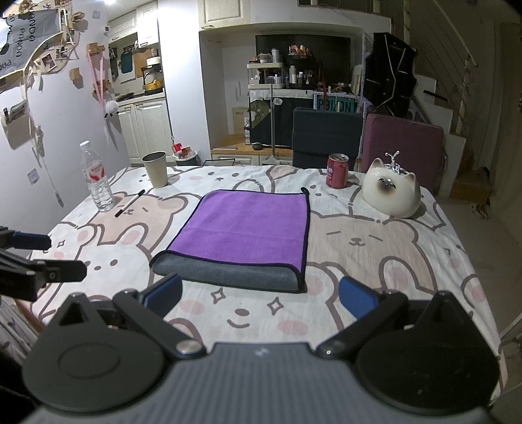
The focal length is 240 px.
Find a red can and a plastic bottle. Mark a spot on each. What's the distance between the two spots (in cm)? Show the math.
Red can: at (338, 161), depth: about 64.1 cm
Plastic bottle: at (97, 180), depth: about 57.5 cm
Offset in the image plane: about 69.0 cm
Depth offset = 64.1 - 57.5 = 6.6 cm
Straight-line distance = sqrt(offset in the image plane^2 + depth offset^2) = sqrt(69.0^2 + 6.6^2) = 69.3 cm
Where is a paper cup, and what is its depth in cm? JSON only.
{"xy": [155, 162], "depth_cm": 67.8}
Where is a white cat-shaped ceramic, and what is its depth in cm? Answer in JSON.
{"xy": [390, 189], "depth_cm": 54.1}
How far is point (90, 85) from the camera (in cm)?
86.3
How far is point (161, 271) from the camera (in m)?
0.442
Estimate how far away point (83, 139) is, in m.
0.924
